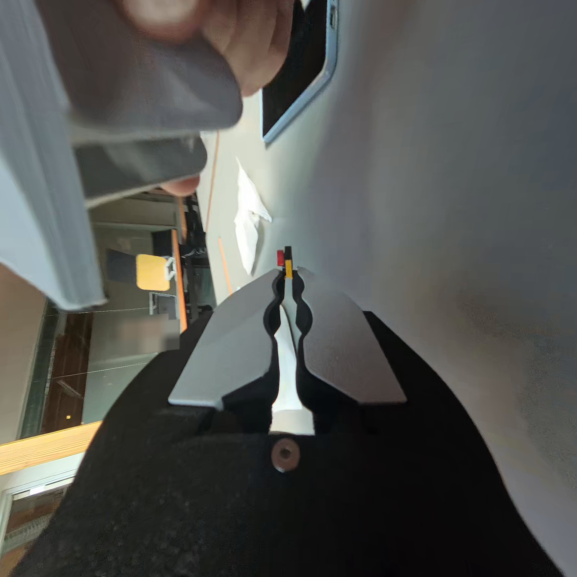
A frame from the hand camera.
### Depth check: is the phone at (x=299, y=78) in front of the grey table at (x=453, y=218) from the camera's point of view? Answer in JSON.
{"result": false}

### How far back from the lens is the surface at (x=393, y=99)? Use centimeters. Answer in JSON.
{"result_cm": 15.5}

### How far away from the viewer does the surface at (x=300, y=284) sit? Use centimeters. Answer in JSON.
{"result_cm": 11.5}

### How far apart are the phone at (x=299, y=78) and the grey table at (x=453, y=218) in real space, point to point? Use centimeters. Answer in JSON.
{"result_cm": 21.5}

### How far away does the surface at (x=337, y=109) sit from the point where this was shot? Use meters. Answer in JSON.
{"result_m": 0.203}

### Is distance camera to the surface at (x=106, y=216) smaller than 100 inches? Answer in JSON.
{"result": false}

